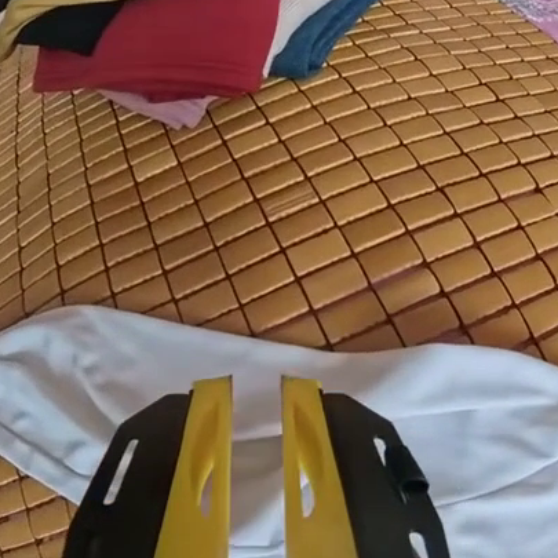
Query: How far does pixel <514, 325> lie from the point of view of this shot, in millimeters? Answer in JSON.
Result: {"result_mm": 254}
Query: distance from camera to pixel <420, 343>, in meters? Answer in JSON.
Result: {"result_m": 0.257}
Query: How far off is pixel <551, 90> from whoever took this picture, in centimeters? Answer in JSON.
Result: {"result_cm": 36.7}
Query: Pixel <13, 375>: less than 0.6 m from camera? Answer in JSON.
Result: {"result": true}
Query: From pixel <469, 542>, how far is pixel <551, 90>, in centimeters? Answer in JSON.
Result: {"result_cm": 47.1}
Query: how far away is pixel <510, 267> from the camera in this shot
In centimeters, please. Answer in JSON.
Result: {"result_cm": 27.6}
